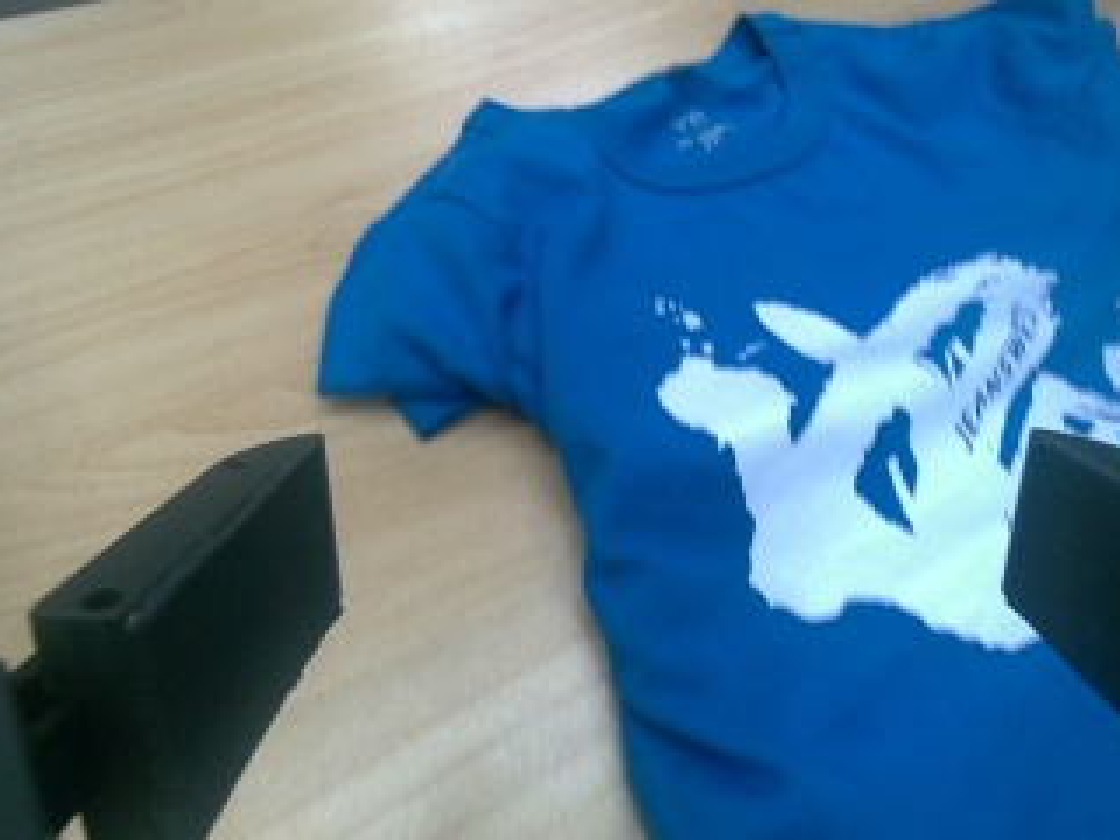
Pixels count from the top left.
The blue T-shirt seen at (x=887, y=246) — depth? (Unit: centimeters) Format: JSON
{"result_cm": 24.8}
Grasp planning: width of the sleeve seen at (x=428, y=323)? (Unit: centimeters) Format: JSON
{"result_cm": 5.5}
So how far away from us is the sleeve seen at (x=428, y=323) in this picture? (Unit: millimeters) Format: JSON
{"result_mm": 196}
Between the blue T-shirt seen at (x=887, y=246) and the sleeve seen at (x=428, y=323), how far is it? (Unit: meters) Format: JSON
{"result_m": 0.152}
